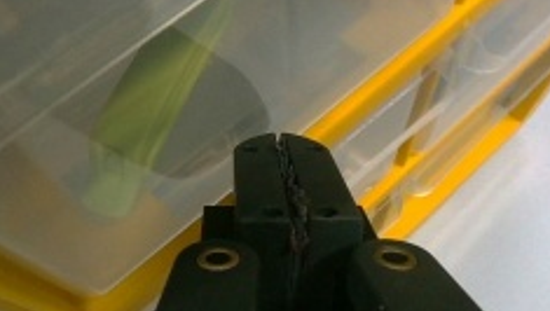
* **farther one between the spot at (502, 267) and the spot at (239, 309):** the spot at (502, 267)
* **camera-nearest of the spot at (413, 265) and the spot at (548, 61):** the spot at (413, 265)
* **the spot at (516, 291) z distance from camera:** 31.2 cm
* **nearer item, the spot at (527, 47) vs the spot at (385, 309):** the spot at (385, 309)
